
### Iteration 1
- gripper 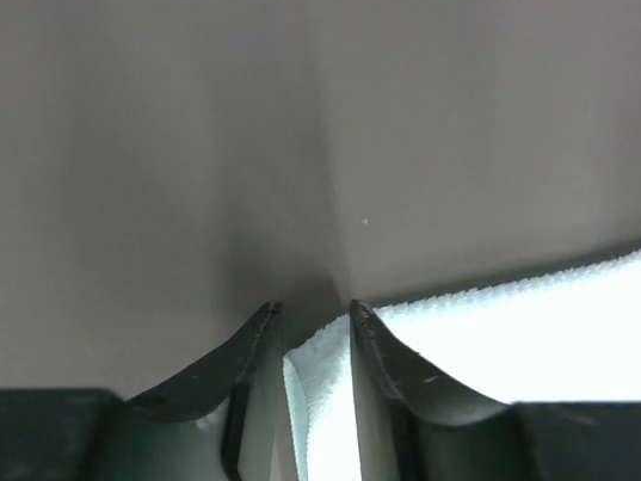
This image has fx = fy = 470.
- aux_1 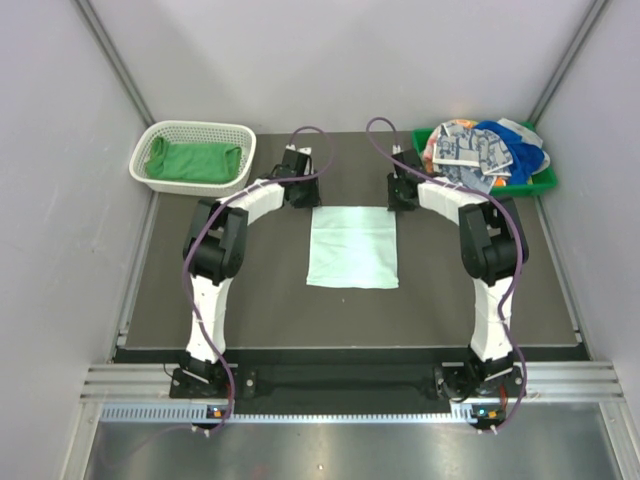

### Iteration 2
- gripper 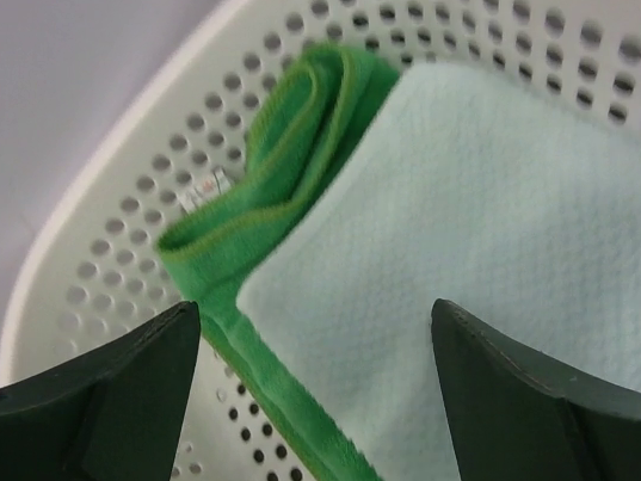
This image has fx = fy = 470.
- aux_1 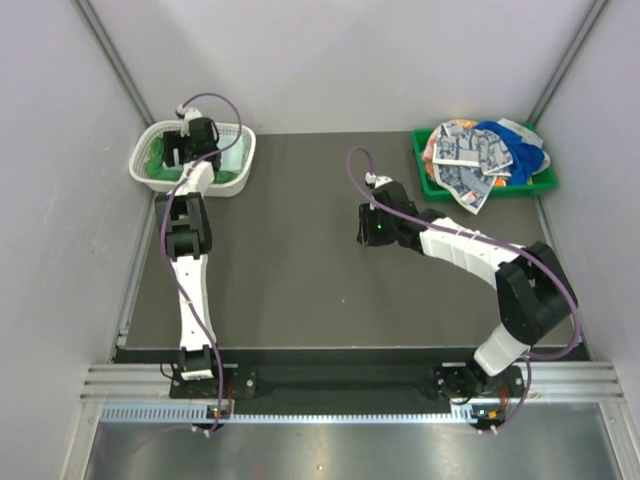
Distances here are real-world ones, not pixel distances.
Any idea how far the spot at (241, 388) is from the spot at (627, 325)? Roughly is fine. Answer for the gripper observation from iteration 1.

The distance separating the spot at (241, 388) and the spot at (627, 325) is roughly 19 centimeters.

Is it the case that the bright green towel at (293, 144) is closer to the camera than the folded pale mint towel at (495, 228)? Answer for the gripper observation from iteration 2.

no

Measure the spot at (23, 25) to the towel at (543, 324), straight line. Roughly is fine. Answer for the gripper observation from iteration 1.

The estimated distance from the towel at (543, 324) to the spot at (23, 25) is 19 centimeters.

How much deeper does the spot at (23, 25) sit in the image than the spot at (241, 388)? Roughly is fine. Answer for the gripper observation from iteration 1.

Along the optical axis, the spot at (23, 25) is offset behind the spot at (241, 388) by 3 centimeters.

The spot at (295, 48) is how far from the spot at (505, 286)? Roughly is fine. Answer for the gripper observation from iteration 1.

In the real scene, the spot at (505, 286) and the spot at (295, 48) are separated by 11 centimeters, point to point.

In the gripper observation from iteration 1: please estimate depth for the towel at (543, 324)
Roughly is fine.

The camera is separated from the towel at (543, 324) by 18 centimeters.

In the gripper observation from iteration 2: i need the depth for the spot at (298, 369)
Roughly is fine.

From the lens, the spot at (298, 369) is about 17 centimeters away.

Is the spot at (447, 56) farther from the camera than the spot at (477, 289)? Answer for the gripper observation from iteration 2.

yes

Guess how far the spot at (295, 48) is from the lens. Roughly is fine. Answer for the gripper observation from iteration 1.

The estimated depth of the spot at (295, 48) from the camera is 13 centimeters.

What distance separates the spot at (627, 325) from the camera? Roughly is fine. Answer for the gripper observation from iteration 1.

Looking through the camera, the spot at (627, 325) is about 20 centimeters away.

